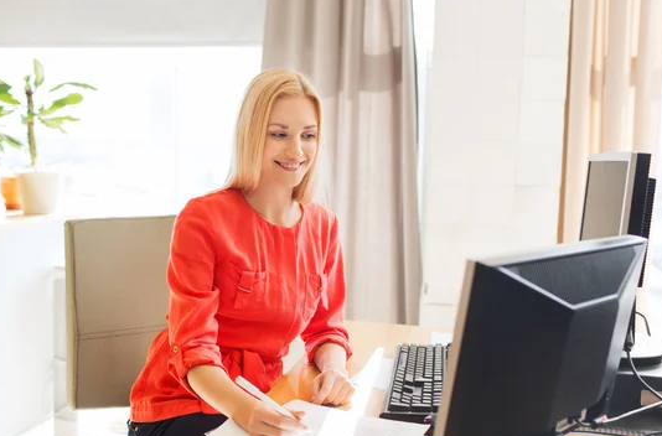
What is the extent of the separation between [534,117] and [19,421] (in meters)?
2.10

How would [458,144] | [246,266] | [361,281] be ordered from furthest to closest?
[361,281] > [458,144] > [246,266]

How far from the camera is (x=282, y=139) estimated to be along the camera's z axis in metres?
1.42

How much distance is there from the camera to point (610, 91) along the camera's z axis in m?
2.42

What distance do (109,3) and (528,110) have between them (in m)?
1.74

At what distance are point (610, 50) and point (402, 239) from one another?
960mm

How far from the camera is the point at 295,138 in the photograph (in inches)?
55.8

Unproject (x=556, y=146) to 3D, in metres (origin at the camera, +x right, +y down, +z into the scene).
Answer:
(0.70, -0.22, 2.26)

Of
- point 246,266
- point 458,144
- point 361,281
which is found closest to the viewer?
point 246,266

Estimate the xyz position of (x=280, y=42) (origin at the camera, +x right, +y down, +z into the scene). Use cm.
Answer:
(-19, -66, 272)

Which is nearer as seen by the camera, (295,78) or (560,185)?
(295,78)

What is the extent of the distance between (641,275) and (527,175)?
1182 millimetres

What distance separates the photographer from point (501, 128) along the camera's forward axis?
2272 mm

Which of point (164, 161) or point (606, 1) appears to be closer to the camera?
point (606, 1)

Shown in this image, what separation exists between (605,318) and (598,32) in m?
1.88

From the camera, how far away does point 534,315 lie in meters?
0.71

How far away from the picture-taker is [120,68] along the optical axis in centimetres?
304

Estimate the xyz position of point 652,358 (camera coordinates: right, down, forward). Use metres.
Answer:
(0.55, 0.24, 1.26)

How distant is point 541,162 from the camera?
89.4 inches

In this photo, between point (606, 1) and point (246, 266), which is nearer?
point (246, 266)

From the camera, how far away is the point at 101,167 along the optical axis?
312 cm

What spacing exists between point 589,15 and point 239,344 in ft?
5.55

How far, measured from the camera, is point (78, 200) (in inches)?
124
